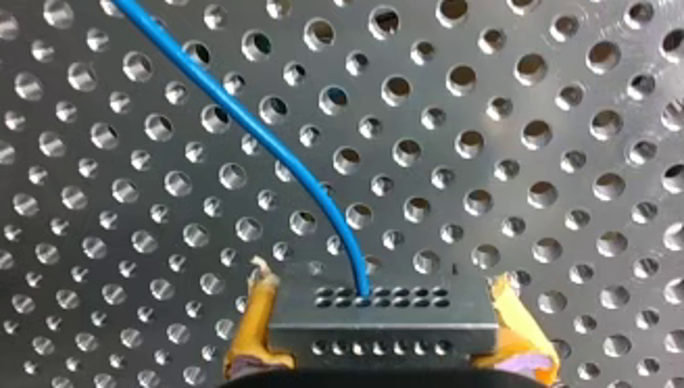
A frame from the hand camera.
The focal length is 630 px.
For the bench at [605, 155] and the connector at [382, 307], which is farther from the camera?
=> bench
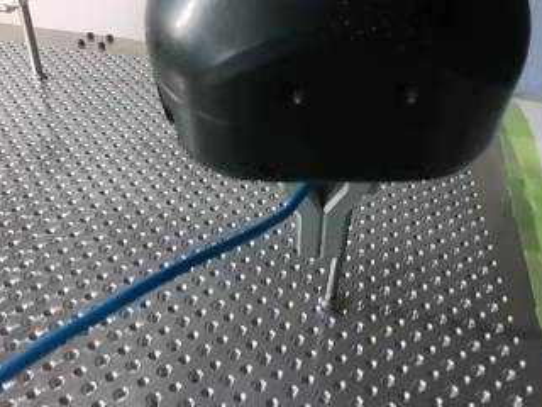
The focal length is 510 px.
For pixel [446, 263] and pixel [276, 360], which is farther from the camera?
=> pixel [446, 263]
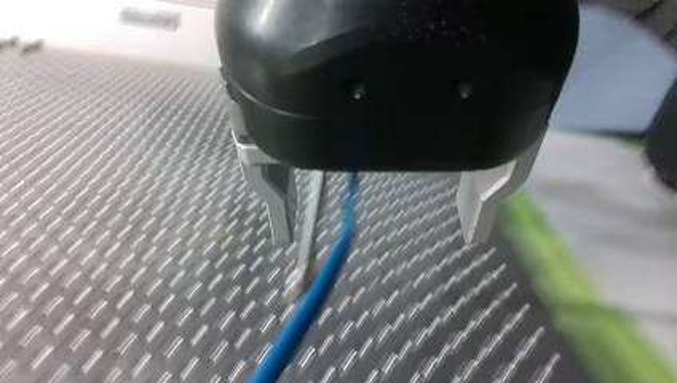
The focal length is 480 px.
For pixel [409, 347] and pixel [609, 120], which is farther from the camera?
=> pixel [609, 120]
